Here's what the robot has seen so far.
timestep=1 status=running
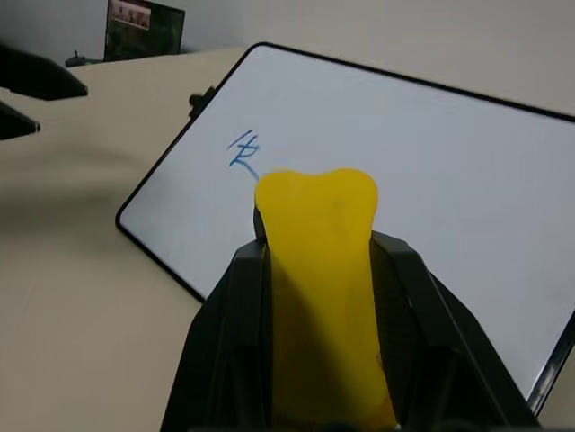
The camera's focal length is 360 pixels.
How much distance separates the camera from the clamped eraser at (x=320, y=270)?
About 89 millimetres.
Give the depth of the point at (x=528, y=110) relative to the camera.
About 202 millimetres.
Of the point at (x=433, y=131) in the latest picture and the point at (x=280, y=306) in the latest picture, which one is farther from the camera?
The point at (x=433, y=131) in the latest picture.
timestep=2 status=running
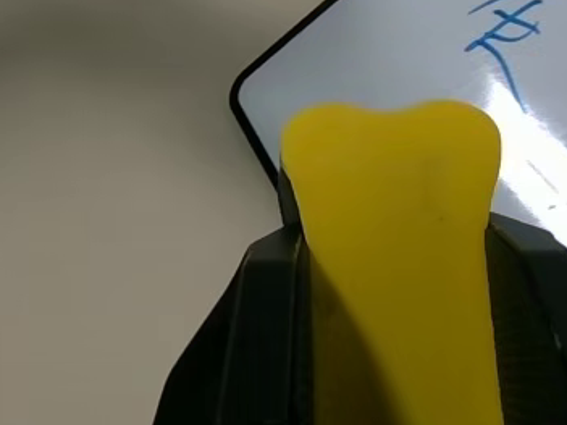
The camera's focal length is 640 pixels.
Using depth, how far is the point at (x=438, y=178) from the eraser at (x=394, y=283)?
About 17 millimetres.
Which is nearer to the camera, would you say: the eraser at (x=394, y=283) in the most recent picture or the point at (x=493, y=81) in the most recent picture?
The eraser at (x=394, y=283) in the most recent picture.
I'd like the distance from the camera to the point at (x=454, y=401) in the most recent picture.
About 84 millimetres.
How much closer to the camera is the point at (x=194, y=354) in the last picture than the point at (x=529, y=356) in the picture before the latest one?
85 millimetres.
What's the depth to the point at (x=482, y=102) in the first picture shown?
About 212 millimetres.
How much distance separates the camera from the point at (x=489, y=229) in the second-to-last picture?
About 182 millimetres.
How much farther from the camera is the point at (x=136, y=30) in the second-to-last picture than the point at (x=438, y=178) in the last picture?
691 millimetres.
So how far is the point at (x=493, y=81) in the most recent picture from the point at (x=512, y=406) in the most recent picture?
About 150 millimetres.
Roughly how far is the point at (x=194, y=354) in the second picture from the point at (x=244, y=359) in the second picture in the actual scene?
About 7 millimetres.
